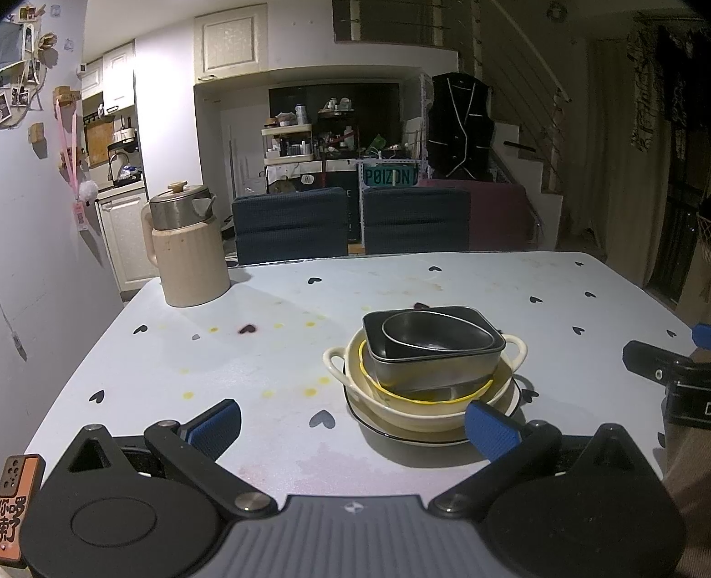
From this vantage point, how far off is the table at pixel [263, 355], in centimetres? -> 46.2
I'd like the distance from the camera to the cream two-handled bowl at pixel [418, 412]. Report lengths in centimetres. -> 29.2
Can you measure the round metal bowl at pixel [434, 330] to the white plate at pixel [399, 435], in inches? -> 4.9
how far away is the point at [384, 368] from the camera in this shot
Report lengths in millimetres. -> 294
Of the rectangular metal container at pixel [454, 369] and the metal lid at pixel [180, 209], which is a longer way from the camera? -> metal lid
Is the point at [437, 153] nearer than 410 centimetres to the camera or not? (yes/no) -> Yes.
